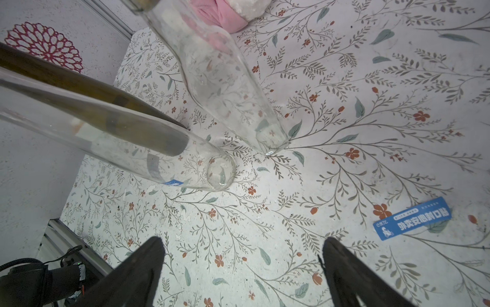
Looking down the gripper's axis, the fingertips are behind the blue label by 8.8 cm.
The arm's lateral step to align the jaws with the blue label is 20.1 cm to the right.
